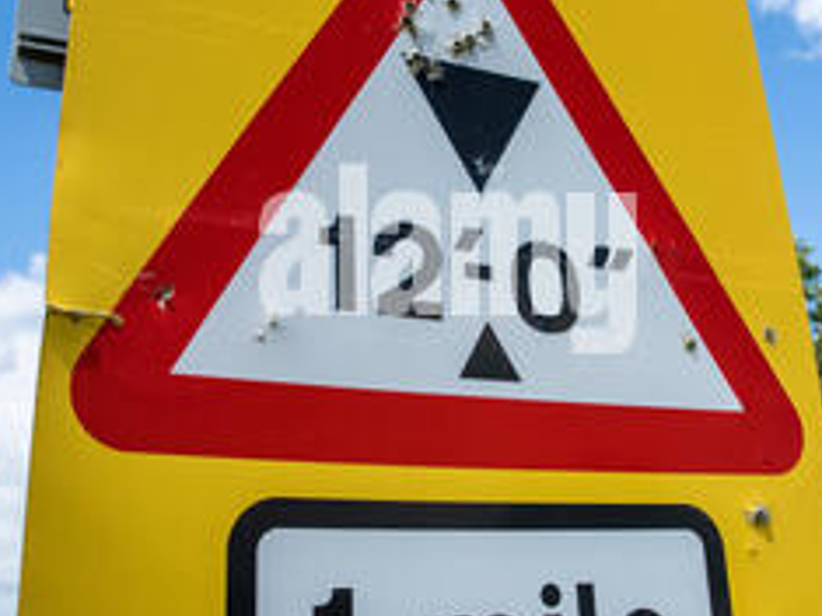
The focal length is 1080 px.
Prompt: From this vantage point, how far off is the triangular warning sign at [438, 253]?
Response: 118.8 cm

Prompt: dist the red triangle border at [411, 418] to the triangular warning sign at [438, 253]?
Response: 19.1 cm

Prompt: What's the distance from my viewpoint to the red triangle border at [411, 418]?
Response: 110.9 cm

